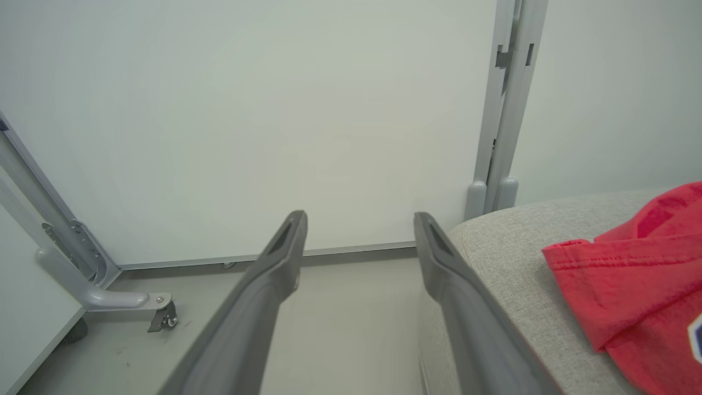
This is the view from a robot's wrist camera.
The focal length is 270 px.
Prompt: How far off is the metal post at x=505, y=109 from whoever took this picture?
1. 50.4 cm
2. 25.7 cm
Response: 1. 50.4 cm

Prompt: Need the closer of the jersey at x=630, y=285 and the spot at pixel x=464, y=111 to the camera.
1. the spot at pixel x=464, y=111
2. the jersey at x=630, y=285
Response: 2. the jersey at x=630, y=285

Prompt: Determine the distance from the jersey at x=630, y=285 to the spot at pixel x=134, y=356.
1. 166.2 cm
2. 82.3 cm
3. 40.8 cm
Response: 2. 82.3 cm

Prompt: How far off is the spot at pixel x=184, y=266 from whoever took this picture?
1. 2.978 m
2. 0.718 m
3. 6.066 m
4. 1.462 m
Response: 2. 0.718 m

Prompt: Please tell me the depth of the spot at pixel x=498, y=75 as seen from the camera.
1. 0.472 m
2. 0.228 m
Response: 1. 0.472 m

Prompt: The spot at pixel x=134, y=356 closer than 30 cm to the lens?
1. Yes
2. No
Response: 2. No

